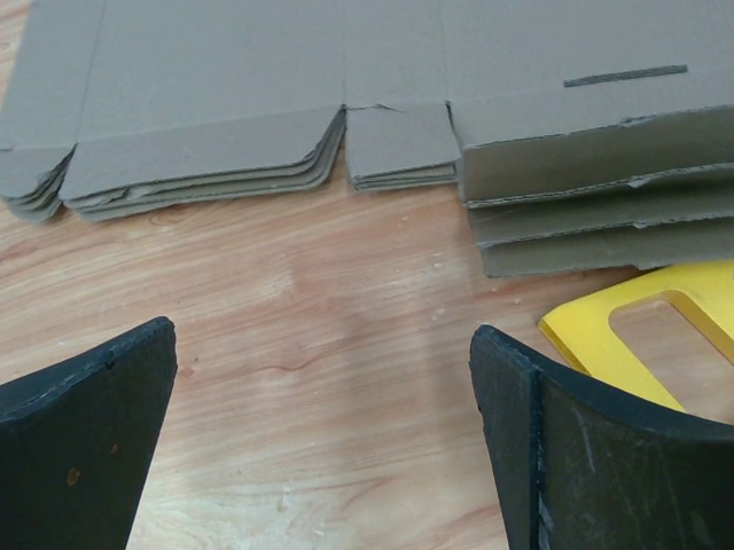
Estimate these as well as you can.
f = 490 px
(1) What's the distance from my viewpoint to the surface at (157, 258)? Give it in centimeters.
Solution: 28.2 centimeters
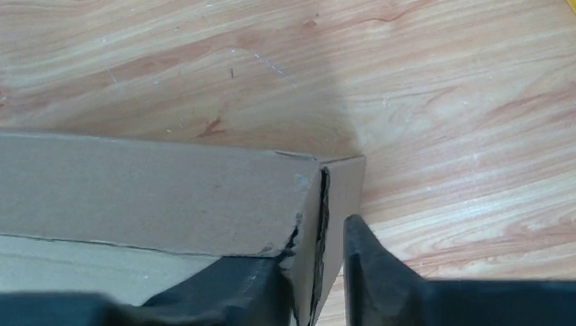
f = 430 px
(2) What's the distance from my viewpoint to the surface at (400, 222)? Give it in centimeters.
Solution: 31.9 centimeters
